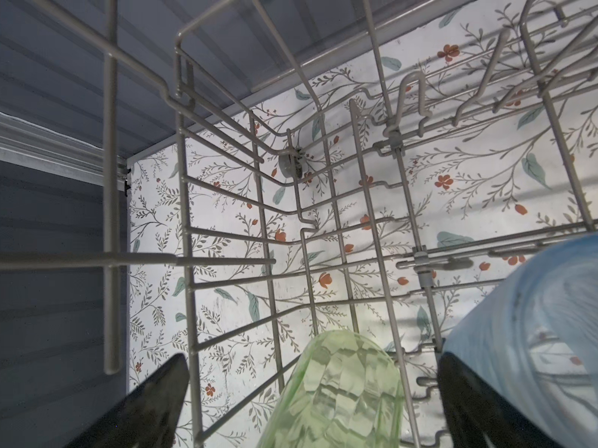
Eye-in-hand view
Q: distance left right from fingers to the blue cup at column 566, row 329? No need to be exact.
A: About 0.07 m to the right.
